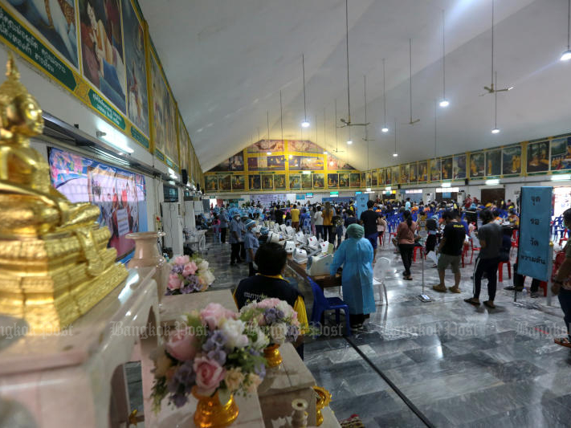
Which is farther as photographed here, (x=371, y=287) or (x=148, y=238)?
(x=371, y=287)

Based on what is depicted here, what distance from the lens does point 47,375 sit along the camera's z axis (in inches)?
23.2

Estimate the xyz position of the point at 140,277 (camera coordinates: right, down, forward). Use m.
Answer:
(-0.67, 0.29, 1.27)

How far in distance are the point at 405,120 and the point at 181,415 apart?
63.9 ft

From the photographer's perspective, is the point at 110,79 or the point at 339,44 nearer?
the point at 110,79

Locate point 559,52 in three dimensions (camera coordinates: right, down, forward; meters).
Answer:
(9.43, -5.56, 9.55)

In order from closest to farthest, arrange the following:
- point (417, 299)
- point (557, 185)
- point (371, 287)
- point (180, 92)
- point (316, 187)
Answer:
1. point (371, 287)
2. point (417, 299)
3. point (180, 92)
4. point (557, 185)
5. point (316, 187)

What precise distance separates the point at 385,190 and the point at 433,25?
18352 mm

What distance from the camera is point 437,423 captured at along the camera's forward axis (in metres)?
2.66

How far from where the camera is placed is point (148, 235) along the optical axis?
1686 mm

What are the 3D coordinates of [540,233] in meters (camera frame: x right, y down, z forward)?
(4.49, 0.34, 4.87)

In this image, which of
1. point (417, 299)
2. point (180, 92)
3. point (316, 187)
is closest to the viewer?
point (417, 299)

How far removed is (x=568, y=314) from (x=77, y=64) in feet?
20.5

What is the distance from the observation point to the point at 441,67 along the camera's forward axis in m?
12.5

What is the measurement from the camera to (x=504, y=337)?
412 centimetres

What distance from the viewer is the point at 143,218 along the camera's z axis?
4.30 m

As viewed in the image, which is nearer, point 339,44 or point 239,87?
point 239,87

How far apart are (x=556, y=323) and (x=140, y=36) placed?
312 inches

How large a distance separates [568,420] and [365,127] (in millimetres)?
19893

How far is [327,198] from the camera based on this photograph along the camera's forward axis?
98.4 feet

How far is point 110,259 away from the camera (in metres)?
1.03

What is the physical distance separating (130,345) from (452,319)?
5.32m

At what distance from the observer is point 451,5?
8.65 m
